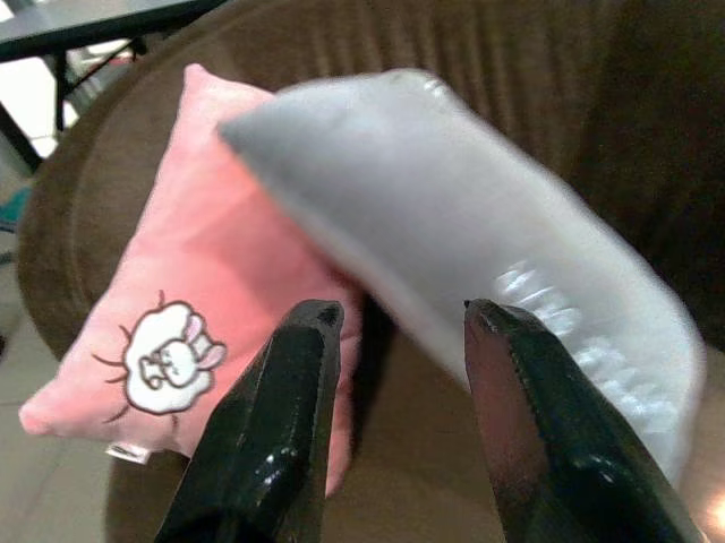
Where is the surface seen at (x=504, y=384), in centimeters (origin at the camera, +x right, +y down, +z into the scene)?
(2.3, 1.9, 7.8)

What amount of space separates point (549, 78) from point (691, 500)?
0.42 metres

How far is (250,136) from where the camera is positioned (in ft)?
1.01

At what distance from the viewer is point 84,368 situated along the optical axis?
0.34 meters

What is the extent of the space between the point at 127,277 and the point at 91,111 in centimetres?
25.6

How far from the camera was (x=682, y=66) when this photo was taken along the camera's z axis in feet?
1.43

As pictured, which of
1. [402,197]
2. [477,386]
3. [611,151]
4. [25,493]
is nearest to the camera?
[477,386]

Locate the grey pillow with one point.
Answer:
[453,215]

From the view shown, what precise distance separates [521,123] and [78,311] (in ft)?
1.67

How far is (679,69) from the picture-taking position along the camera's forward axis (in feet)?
1.44

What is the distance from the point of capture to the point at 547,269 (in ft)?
0.95

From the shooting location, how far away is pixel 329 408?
0.07 metres

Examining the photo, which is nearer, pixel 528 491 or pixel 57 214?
pixel 528 491

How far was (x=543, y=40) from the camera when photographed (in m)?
0.50

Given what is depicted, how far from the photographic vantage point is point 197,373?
1.152 ft

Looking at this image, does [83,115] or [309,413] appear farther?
[83,115]

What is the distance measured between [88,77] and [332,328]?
1.12 meters

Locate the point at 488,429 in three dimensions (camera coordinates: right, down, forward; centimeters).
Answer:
(2.3, 3.0, 8.8)
